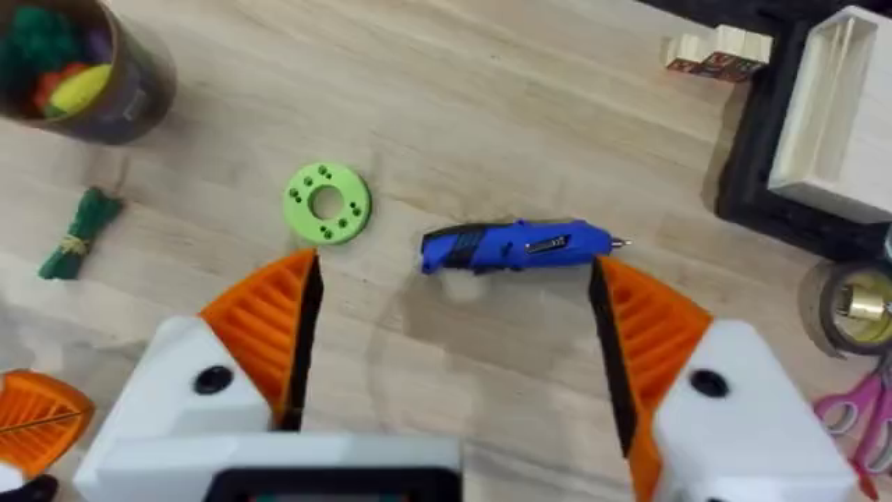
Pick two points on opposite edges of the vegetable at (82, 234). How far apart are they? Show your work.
Real size ≈ 9.6 cm
Edge pixels: (58, 277), (107, 193)
Size in pixels = √((107 - 58)² + (277 - 193)²) = 97 px
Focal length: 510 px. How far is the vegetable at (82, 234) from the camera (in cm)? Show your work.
Distance from the camera = focal length · real size / size in pixels = 510 · 9.6 / 97 = 50.5 cm
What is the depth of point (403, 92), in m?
0.569
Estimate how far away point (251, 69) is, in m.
0.560
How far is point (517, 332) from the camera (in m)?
0.559
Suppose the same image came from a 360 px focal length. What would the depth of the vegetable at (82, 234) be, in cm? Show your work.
Distance from the camera = focal length · real size / size in pixels = 360 · 9.6 / 97 = 35.6 cm
